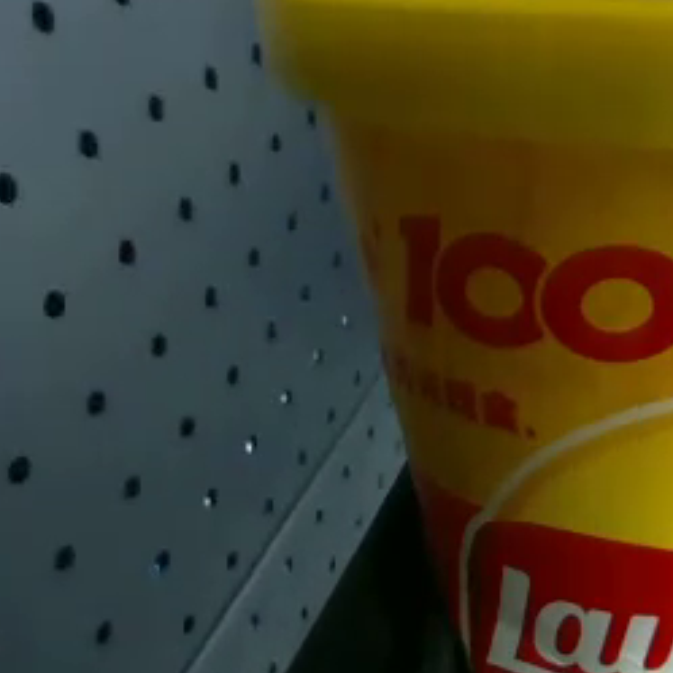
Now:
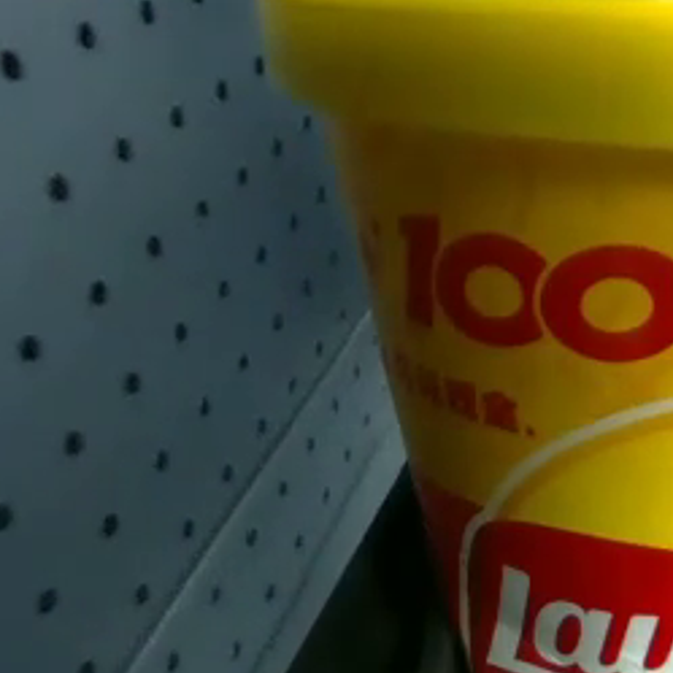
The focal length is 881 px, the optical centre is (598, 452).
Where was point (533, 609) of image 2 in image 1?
on the gripper
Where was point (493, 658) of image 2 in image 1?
on the gripper
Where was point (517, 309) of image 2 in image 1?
on the gripper
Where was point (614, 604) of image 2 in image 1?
on the gripper
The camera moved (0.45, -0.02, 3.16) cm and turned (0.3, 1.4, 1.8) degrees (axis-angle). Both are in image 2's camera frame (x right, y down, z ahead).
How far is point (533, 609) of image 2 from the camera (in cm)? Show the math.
In image 1: it moves with the camera, so can't triangulate
Depth by eye ~ 7.2 cm
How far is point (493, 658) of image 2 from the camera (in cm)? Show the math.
In image 1: it moves with the camera, so can't triangulate
Depth by eye ~ 7.8 cm
